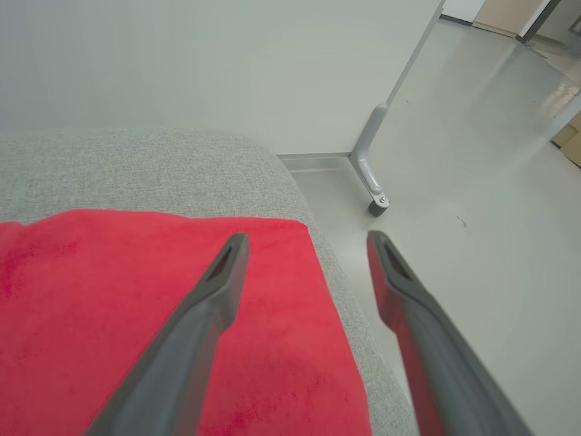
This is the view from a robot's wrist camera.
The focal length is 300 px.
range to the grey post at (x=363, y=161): 82.2 cm
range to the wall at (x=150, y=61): 48.7 cm
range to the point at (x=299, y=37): 53.8 cm
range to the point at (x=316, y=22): 52.9 cm
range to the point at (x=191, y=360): 6.8 cm
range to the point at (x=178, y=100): 55.3 cm
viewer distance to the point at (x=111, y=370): 12.4 cm
